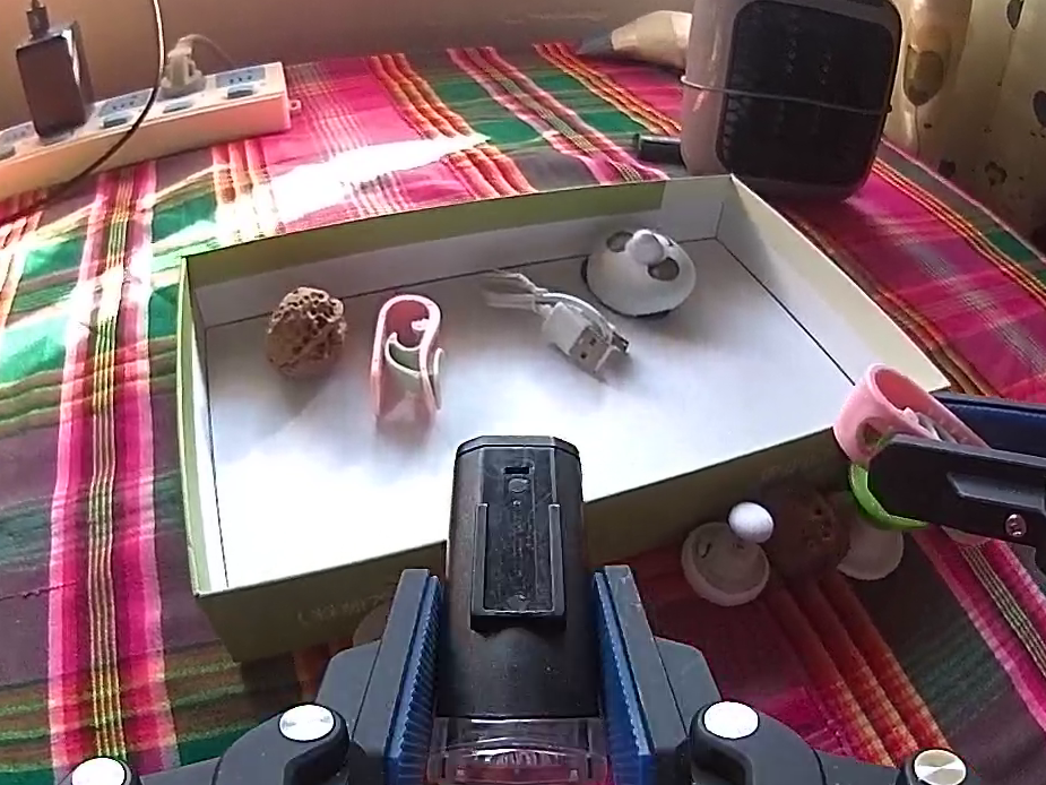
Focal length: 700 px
Between the round white dome-shaped gadget and the knobbly brown walnut, which one has the shorter length in reality?
Options: the knobbly brown walnut | the round white dome-shaped gadget
the knobbly brown walnut
Compared with the knobbly brown walnut, is the round white dome-shaped gadget on the right or the left in the picture?
Options: right | left
right
With the round white dome-shaped gadget as reference, answer right or left: where is the pink plastic clip in the image?
Options: right | left
left
